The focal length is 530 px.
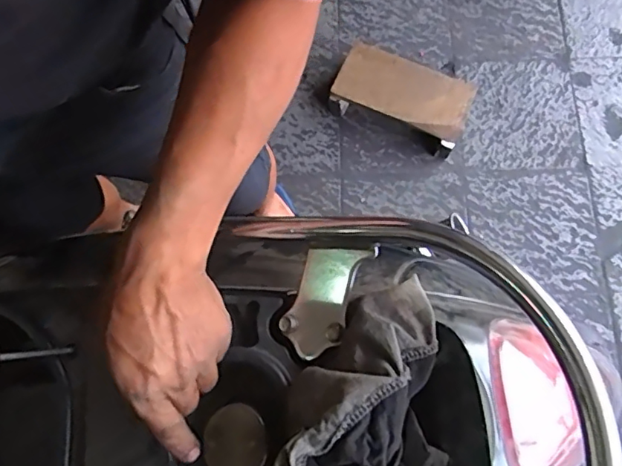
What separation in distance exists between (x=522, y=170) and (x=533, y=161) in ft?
0.110

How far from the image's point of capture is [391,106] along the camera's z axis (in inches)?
45.98

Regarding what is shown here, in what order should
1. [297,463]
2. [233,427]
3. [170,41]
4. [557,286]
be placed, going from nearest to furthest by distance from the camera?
[297,463] → [233,427] → [170,41] → [557,286]

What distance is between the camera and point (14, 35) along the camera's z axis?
1.058 ft

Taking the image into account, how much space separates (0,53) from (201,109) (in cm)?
12.4

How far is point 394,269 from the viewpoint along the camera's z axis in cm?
48.3

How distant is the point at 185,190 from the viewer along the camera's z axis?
366mm

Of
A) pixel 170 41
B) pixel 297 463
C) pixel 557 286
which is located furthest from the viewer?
pixel 557 286

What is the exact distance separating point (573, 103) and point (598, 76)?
102mm

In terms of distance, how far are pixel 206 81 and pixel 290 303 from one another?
20.0 cm

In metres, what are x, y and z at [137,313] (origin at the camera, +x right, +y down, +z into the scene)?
(-0.116, 0.052, 0.376)

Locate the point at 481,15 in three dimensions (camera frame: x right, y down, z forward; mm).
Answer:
(444, -563, 1290)

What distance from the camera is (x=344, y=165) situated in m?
1.254

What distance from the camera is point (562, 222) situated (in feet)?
3.854

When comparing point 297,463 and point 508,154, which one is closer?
point 297,463

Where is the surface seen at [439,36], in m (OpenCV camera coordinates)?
(0.332, -0.507, 1.296)

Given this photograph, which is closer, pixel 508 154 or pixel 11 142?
pixel 11 142

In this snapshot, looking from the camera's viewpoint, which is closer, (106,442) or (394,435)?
(394,435)

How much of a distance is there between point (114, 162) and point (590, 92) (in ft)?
3.711

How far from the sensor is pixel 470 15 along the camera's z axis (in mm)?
1292

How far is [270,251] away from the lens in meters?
0.491

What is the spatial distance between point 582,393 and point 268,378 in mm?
227

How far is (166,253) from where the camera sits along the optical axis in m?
0.376
